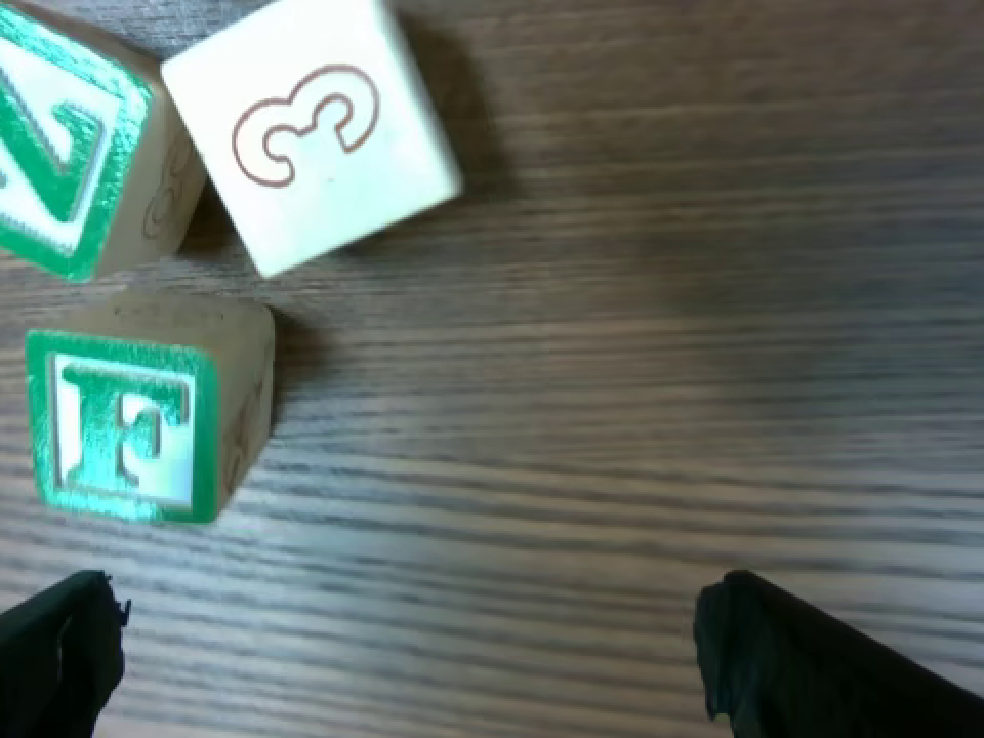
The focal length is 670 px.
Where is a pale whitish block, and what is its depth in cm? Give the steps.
Location: (298, 89)
Endpoints: (208, 169), (418, 76)
Size in pixels = sqrt((418 - 208)^2 + (169 - 76)^2) = 230 px
Actual size ≈ 3.0 cm
Depth = focal length * actual size / size in pixels = 670 * 3.0 / 230 = 8.7 cm
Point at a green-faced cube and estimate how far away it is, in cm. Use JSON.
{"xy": [46, 156], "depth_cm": 8.7}
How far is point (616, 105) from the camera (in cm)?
10.8
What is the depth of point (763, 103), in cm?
10.6
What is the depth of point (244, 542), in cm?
14.1
